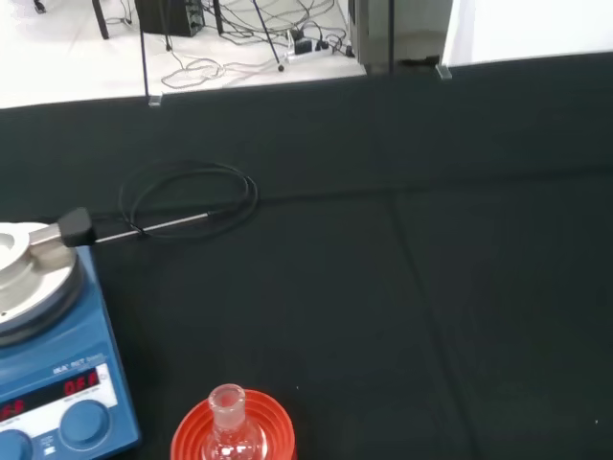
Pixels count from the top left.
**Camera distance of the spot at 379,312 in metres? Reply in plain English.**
In camera coordinates, the spot at 379,312 has a depth of 0.61 meters.

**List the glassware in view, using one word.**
Flask

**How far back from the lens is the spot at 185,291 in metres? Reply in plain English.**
In this image, the depth of the spot at 185,291 is roughly 0.64 meters.

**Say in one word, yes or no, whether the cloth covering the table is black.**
Yes

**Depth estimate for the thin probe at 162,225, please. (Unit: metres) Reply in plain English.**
The camera sees the thin probe at 162,225 at a depth of 0.73 meters.

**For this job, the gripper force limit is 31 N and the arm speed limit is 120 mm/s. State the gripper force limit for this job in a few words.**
31 N

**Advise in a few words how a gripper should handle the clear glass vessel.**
Grip the neck gently

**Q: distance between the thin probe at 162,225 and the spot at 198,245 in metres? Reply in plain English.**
From the thin probe at 162,225 to the spot at 198,245 it is 0.06 meters.

